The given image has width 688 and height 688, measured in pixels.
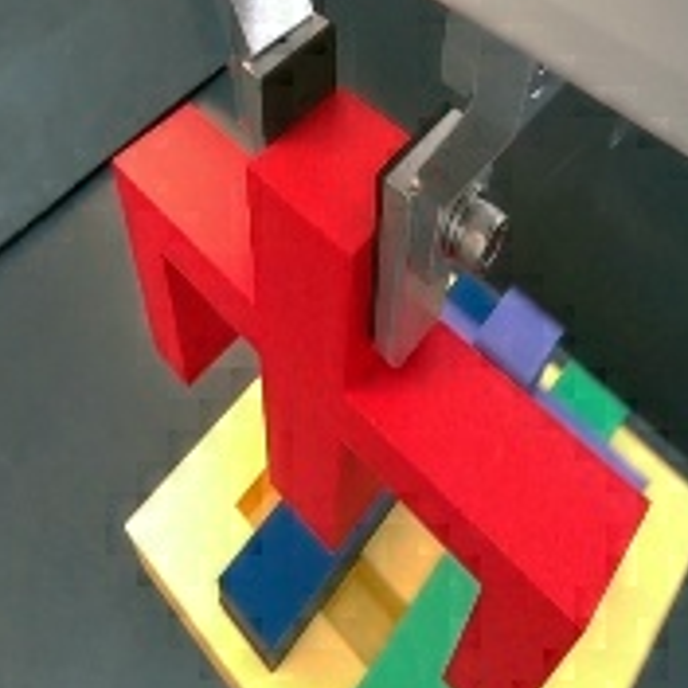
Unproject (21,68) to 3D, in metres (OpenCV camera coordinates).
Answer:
(-0.247, -0.158, 0.463)

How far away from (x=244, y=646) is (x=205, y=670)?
60mm

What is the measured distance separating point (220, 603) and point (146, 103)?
13.73 inches

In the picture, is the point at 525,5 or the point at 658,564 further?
the point at 658,564

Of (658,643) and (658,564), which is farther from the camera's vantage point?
(658,643)

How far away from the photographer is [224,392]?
1.367 feet

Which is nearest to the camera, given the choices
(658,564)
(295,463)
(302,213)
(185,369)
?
(302,213)

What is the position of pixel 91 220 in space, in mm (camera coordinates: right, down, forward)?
(-199, -73, 476)

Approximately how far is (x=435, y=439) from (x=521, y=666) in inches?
1.88

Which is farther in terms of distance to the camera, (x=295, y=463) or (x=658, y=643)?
(x=658, y=643)

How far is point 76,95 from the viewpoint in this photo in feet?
1.592

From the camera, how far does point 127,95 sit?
50.8 cm

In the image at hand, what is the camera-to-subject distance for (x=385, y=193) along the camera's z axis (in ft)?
0.383

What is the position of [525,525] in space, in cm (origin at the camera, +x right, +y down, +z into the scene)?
(3.9, 3.0, 13.2)

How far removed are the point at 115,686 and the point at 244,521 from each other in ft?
0.346

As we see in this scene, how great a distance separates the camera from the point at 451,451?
0.457 feet

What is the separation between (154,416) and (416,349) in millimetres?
294

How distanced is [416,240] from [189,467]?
0.797ft

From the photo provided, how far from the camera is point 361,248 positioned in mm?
124

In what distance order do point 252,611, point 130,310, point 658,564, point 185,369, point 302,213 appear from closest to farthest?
point 302,213, point 185,369, point 252,611, point 658,564, point 130,310

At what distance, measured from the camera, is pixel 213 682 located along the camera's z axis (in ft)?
1.093

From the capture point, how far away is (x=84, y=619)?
34.2 centimetres

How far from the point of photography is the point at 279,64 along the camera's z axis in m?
0.131
